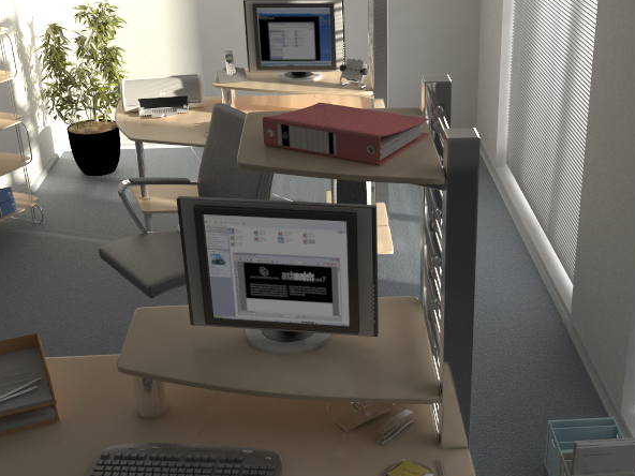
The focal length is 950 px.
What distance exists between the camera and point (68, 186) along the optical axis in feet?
20.7

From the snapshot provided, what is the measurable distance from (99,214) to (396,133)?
3876 mm

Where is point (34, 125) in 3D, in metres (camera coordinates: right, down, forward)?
(-1.84, -0.73, 6.39)

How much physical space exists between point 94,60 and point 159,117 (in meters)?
1.41

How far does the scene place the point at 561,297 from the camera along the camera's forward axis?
455 centimetres

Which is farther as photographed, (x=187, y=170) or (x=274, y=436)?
(x=187, y=170)

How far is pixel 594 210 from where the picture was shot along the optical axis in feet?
12.9

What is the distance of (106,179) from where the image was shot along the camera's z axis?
640 centimetres

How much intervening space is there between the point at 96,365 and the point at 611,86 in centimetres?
218

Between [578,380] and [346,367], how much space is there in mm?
1821

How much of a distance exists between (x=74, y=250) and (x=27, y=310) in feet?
2.26

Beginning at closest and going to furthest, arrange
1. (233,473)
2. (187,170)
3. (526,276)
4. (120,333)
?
(233,473) → (120,333) → (526,276) → (187,170)

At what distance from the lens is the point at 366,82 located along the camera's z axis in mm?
5067

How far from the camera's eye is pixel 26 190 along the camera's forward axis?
6.20 metres

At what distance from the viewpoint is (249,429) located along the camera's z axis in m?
2.53

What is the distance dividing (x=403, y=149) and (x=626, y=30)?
1585 millimetres

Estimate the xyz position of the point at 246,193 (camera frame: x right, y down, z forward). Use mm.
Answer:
(-292, -183, 3969)

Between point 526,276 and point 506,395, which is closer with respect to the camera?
point 506,395

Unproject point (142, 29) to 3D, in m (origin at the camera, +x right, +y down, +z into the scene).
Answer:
(-1.19, -1.42, 6.64)

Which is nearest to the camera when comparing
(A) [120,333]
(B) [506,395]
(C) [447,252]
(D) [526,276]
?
(C) [447,252]

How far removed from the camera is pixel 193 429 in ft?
8.35

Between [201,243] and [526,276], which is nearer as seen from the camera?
[201,243]

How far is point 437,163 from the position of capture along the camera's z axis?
7.19 ft
